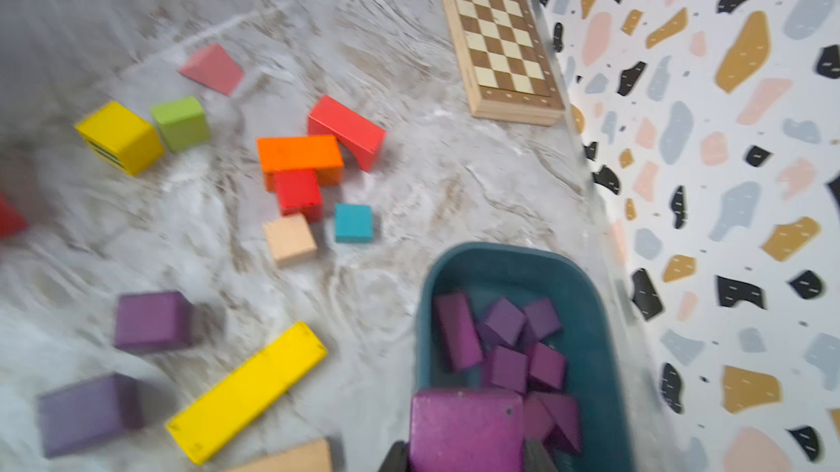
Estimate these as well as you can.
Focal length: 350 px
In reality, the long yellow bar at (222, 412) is 3.0 cm wide.
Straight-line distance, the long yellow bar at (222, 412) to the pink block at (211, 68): 25.4 cm.
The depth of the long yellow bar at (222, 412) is 21.2 cm.
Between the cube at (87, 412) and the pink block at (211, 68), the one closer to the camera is the cube.
